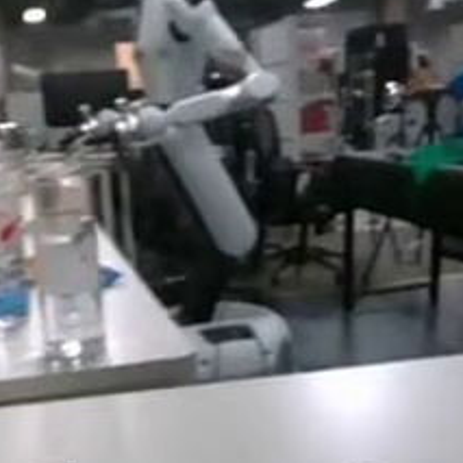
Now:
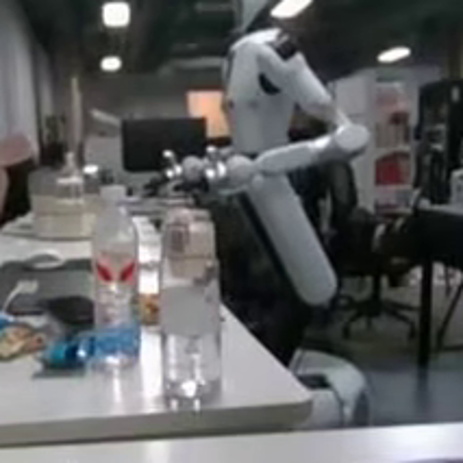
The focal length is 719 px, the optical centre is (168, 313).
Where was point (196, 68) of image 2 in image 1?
[123, 18]
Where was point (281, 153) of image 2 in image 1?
[193, 103]
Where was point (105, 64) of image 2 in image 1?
[28, 16]
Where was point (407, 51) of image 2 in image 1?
out of view
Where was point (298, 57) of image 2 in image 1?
[207, 3]
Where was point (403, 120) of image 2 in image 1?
[328, 67]
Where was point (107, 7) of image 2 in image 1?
out of view
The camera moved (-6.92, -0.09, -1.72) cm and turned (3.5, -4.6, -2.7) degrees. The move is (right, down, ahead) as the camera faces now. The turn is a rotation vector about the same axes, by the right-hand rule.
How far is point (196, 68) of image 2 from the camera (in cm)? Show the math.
Match in image 1: (123, 18)
Lens distortion: small
Without the rotation = (123, 18) rotated by (-3.5, 4.6, 2.7) degrees = (194, 68)
Parallax in x = 194 - 196 = -2 px, too small to triangulate
Estimated depth ~ 654.1 cm
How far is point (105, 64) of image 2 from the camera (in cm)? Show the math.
Match in image 1: (28, 16)
Lens distortion: small
Without the rotation = (28, 16) rotated by (-3.5, 4.6, 2.7) degrees = (102, 65)
Parallax in x = 102 - 105 = -3 px, too small to triangulate
Estimated depth ~ 667.9 cm
